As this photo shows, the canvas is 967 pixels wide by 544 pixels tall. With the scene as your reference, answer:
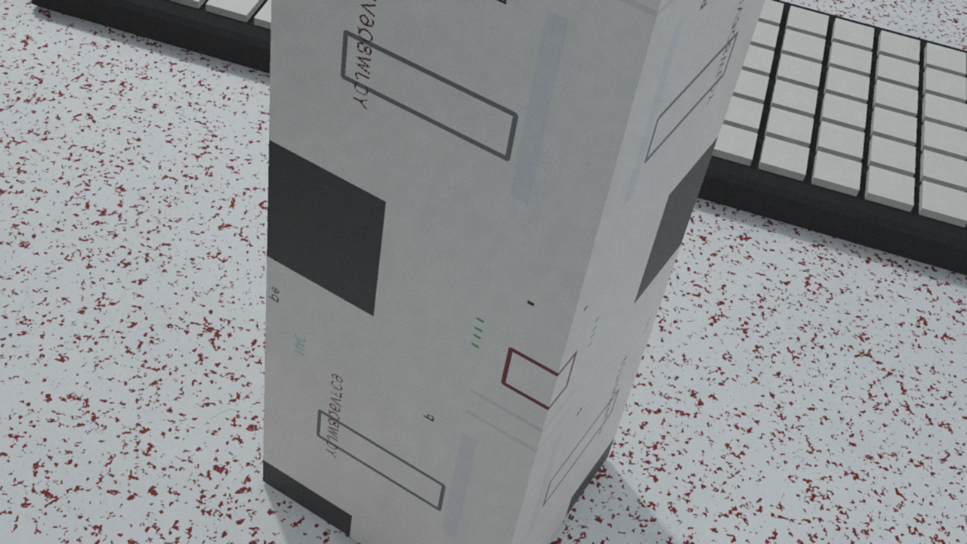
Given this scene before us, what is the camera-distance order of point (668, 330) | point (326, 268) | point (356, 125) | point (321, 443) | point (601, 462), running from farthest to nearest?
point (668, 330), point (601, 462), point (321, 443), point (326, 268), point (356, 125)

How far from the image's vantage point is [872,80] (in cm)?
48.0

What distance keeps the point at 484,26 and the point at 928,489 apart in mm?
227

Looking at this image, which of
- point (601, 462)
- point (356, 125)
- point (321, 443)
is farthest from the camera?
point (601, 462)

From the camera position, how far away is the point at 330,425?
0.291 metres

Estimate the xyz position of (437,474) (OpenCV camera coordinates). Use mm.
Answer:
(-10, 46, 278)

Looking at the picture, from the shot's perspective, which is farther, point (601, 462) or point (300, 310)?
point (601, 462)

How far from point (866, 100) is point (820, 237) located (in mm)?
69

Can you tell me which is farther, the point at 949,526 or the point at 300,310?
the point at 949,526

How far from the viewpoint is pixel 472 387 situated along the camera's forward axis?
9.97 inches

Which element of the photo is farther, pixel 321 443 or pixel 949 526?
pixel 949 526

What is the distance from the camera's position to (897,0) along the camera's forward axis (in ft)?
1.824

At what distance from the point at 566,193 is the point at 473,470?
8.5 centimetres

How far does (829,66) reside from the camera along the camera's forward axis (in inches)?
18.91

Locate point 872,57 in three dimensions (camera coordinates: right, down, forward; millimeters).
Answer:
(157, -87, 492)

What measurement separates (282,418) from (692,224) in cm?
18.1

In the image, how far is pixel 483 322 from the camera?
0.240m

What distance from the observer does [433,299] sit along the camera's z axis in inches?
9.61

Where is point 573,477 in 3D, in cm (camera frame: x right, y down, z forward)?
(2.3, 5.2, 31.0)

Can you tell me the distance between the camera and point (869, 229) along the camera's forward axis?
421 millimetres

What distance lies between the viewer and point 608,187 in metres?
0.203

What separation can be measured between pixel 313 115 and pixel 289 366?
0.075m

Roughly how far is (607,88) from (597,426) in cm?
13.3
